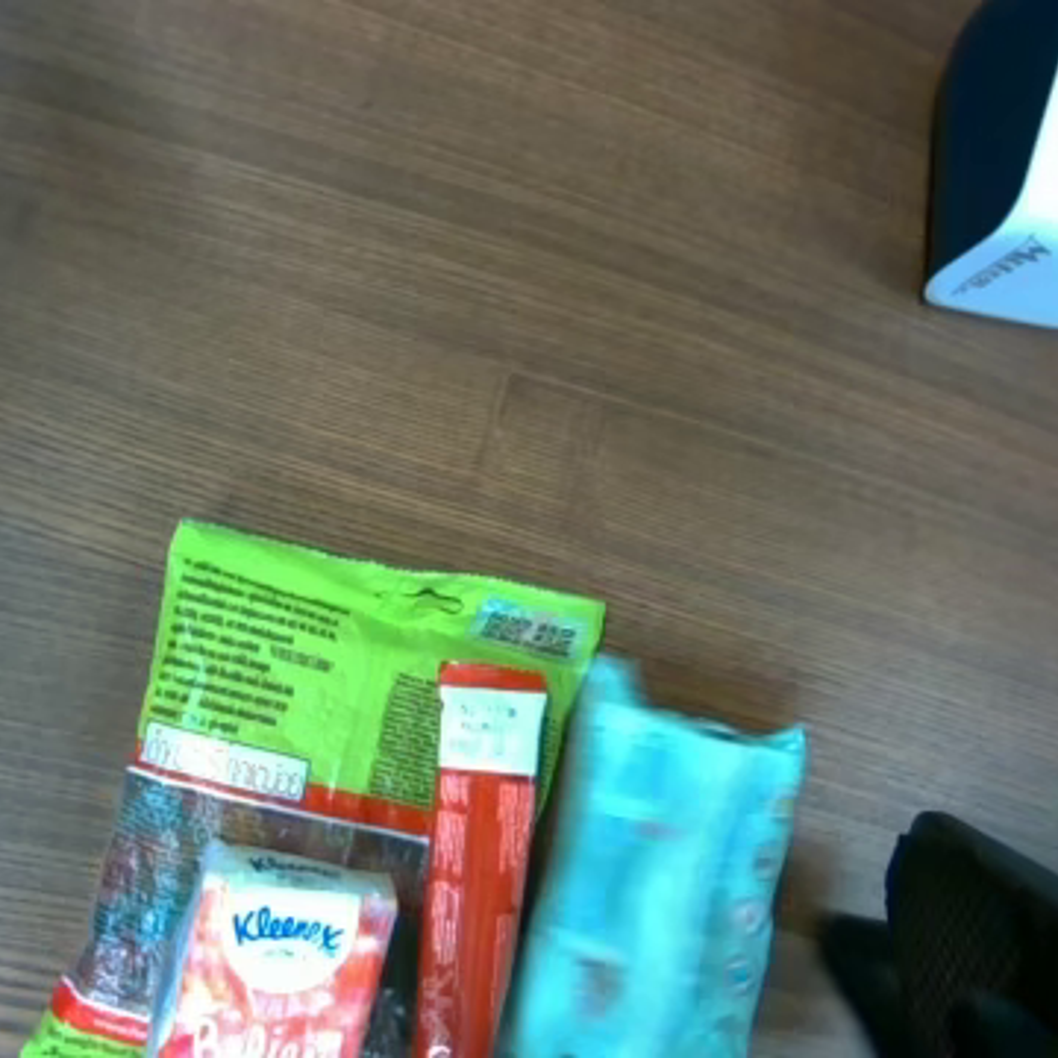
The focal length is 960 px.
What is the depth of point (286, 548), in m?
0.290
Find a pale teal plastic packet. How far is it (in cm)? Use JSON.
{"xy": [648, 927], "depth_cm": 28.4}
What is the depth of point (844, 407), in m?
0.359
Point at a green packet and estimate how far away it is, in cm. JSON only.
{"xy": [310, 636], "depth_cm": 28.8}
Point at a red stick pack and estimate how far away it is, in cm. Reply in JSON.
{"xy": [492, 695], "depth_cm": 28.9}
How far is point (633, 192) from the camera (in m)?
0.347
